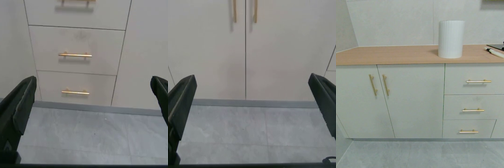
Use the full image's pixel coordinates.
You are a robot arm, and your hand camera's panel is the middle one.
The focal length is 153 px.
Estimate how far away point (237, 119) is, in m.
0.995
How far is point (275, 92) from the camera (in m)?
0.908
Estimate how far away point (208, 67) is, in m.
0.812
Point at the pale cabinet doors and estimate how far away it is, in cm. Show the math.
Position in the image: (289, 46)
Opposite edges: (246, 50), (333, 50)
Size in pixels = 333 - 246 = 87 px
True size ≈ 41.1 cm
Distance from the camera = focal length · true size / size in pixels = 153 · 41.1 / 87 = 72.3 cm
